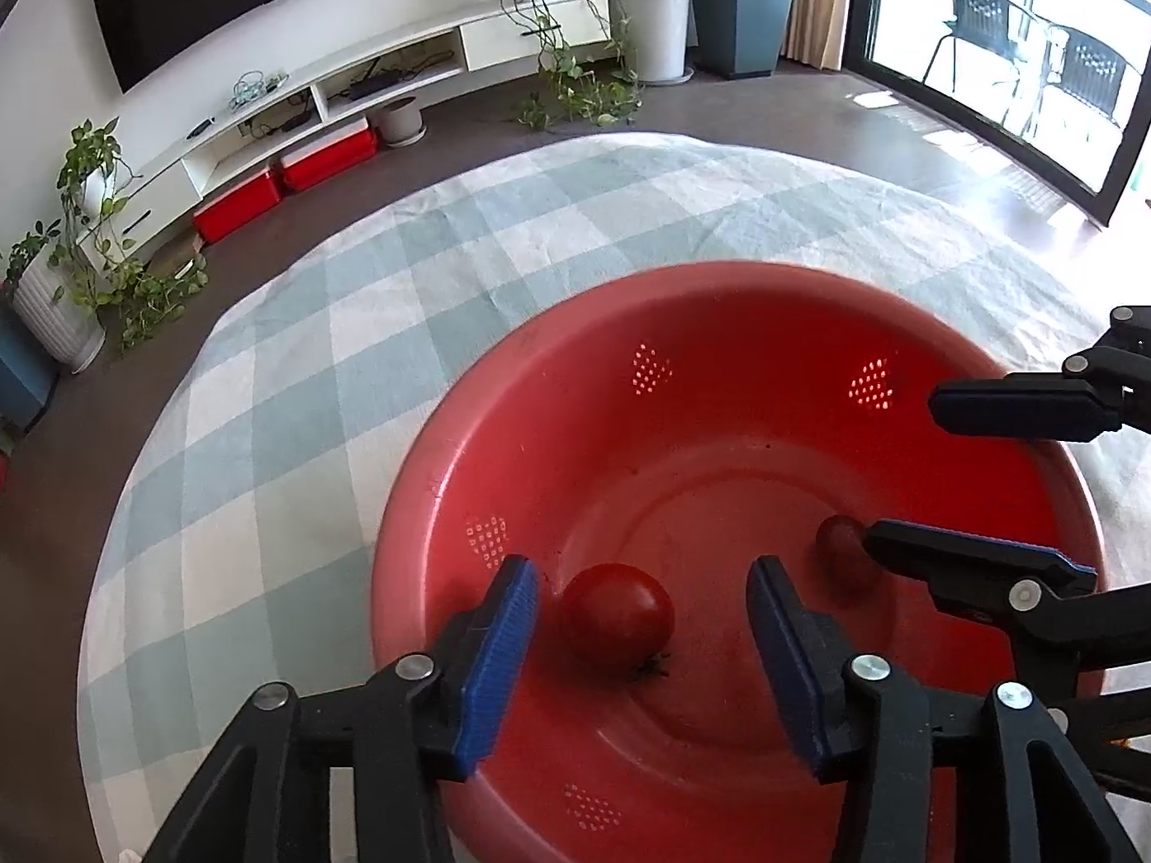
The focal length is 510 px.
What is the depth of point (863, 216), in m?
0.277
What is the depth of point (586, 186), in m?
0.299
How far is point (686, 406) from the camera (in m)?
0.180
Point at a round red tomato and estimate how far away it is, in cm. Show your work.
Position in the image: (618, 614)
Edge pixels: (556, 621), (674, 621)
Span in pixels = 674 - 556 = 118 px
Physical span ≈ 3.3 cm
Distance = focal length × physical span / span in pixels = 510 × 3.3 / 118 = 14.3 cm
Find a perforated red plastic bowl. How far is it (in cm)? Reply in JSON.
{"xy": [739, 299], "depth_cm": 16.3}
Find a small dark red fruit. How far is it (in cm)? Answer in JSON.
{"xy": [840, 547], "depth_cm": 15.1}
